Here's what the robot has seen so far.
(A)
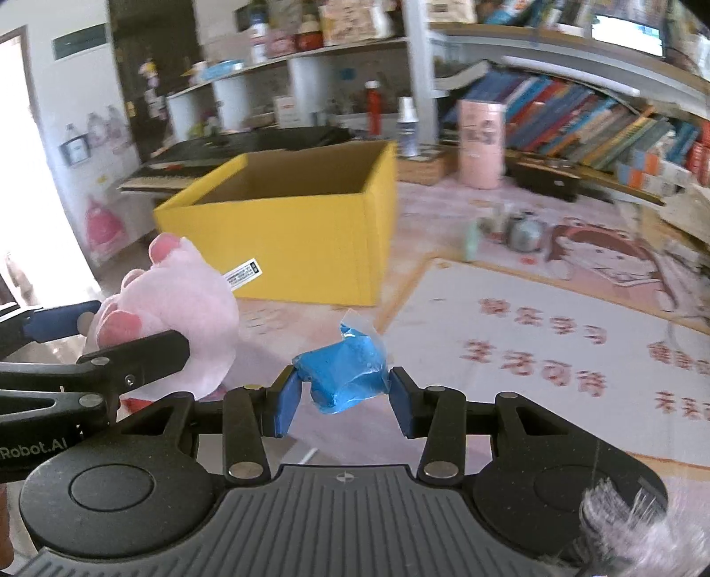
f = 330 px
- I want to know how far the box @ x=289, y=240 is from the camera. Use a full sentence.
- The camera sees the box @ x=289, y=240 at a depth of 0.298 m.
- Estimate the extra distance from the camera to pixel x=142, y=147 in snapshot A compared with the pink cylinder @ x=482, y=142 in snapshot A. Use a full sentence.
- Along the depth axis, pixel x=142, y=147 in snapshot A lies beyond the pink cylinder @ x=482, y=142 in snapshot A by 1.504 m.
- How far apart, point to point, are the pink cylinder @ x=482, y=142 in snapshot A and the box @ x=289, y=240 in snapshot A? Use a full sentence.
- distance from the pink cylinder @ x=482, y=142 in snapshot A to the box @ x=289, y=240 in snapshot A is roughly 0.414 m
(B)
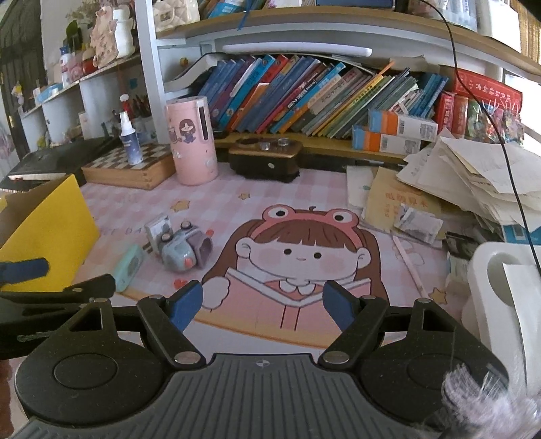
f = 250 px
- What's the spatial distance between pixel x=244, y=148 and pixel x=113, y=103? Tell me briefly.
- As the crow flies, pixel x=244, y=148 to pixel x=113, y=103 is 0.709 m.
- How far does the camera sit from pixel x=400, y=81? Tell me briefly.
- Pixel x=400, y=81 sits 0.402 m from the camera.
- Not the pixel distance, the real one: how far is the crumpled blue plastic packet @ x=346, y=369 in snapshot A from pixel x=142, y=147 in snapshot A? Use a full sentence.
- The segment joining the crumpled blue plastic packet @ x=346, y=369 in snapshot A and pixel x=142, y=147 in snapshot A has a length of 2.669 m.
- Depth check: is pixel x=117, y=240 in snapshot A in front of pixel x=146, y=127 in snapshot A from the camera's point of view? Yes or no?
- no
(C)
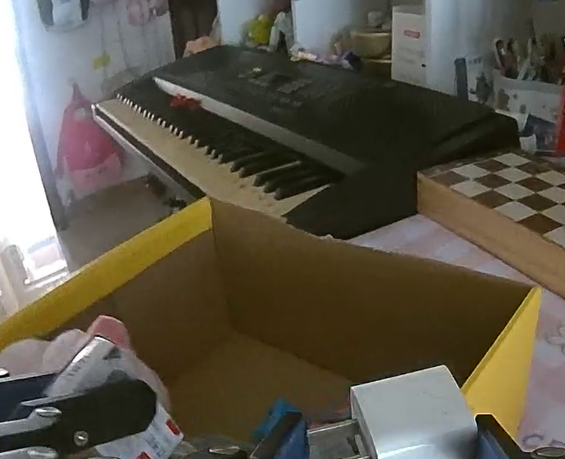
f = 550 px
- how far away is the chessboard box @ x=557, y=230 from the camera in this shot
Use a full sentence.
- The distance from the camera to the chessboard box @ x=557, y=230 is 0.442 m.
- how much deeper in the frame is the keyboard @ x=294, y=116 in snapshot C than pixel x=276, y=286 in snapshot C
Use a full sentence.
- Relative to the camera, the keyboard @ x=294, y=116 in snapshot C is deeper than pixel x=276, y=286 in snapshot C by 0.419 m.
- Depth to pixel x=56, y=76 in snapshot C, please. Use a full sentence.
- Pixel x=56, y=76 in snapshot C is at a depth of 2.314 m.
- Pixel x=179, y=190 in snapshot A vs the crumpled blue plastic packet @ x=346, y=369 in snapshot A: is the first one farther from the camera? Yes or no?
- yes
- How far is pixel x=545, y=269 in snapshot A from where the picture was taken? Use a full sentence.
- Pixel x=545, y=269 in snapshot A appears at a camera distance of 0.343 m.
